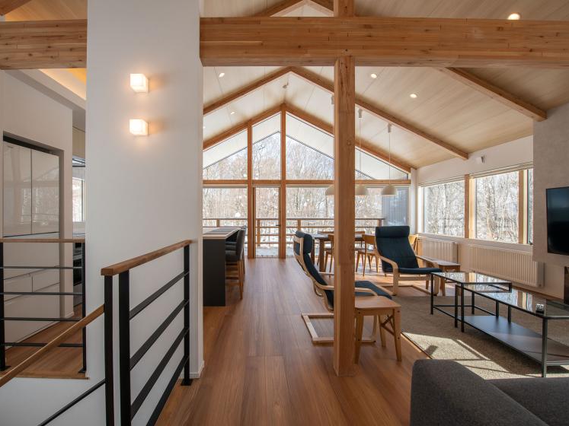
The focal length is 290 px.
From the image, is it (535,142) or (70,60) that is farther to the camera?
(535,142)

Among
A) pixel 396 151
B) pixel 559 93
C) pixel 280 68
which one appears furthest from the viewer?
pixel 396 151

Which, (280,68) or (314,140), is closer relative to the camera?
(280,68)

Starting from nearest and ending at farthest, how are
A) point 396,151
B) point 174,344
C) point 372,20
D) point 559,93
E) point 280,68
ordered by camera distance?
point 174,344 → point 372,20 → point 559,93 → point 280,68 → point 396,151

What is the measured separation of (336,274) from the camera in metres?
2.28

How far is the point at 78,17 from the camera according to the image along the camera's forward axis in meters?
2.97

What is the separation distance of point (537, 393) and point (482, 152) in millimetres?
5673

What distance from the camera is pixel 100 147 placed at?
7.35 ft

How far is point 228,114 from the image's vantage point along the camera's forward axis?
6.68 meters

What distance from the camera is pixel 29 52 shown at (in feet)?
7.67

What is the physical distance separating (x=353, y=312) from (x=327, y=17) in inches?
90.6

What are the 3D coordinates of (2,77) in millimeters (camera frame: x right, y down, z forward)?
(-2566, -1230, 2565)

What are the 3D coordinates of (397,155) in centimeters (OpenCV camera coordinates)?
(292, -149, 760)

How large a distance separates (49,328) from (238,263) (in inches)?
90.6

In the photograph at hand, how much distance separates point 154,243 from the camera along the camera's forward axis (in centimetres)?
222

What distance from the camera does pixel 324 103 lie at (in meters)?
6.72

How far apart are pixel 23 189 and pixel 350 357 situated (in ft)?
11.9

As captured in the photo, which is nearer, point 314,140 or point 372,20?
point 372,20

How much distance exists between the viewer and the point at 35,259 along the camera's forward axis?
312 cm

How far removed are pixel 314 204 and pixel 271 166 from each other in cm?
153

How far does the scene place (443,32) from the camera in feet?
7.61

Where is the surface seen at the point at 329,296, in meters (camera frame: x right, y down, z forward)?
(0.41, 0.77, 2.70)

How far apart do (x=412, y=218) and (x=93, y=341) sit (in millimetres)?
7544
